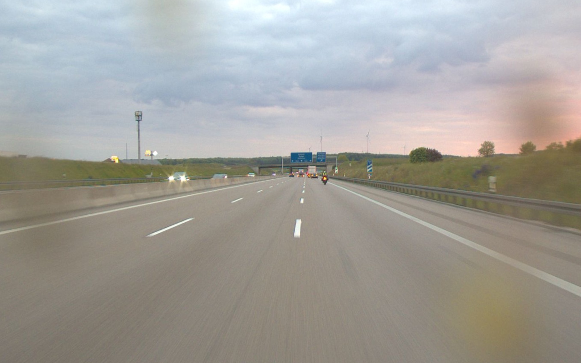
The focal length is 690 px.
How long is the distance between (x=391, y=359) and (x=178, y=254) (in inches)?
296

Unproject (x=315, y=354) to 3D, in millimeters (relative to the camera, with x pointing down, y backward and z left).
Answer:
(1377, -5774, -213)

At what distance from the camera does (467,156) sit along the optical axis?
50.4 meters

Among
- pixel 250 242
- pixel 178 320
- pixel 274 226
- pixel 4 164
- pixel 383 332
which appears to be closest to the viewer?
pixel 383 332

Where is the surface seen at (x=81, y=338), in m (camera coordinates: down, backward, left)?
(1.33, -6.24, 1.86)

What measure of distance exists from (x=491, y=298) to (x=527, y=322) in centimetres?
120

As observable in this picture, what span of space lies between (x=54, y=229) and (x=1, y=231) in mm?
1201

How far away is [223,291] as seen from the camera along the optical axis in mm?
8690

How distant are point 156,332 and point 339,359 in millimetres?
1948

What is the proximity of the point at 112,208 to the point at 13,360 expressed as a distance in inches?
851

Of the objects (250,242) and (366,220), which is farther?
(366,220)

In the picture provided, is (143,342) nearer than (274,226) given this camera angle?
Yes

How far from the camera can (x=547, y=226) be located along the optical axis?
63.3 ft

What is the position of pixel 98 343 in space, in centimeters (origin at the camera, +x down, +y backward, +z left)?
(134, -609, 167)

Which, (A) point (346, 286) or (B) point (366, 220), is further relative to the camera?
(B) point (366, 220)

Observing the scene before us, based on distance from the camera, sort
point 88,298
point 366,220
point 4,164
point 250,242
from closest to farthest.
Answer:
point 88,298, point 250,242, point 366,220, point 4,164

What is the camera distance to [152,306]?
25.5ft

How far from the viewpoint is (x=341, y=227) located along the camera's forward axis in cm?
1846

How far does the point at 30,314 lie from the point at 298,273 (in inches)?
156

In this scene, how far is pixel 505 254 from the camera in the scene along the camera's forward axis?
12618 mm

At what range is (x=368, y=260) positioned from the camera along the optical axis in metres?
11.8

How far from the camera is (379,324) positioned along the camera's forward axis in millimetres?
6832

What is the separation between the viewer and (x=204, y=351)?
19.1 ft
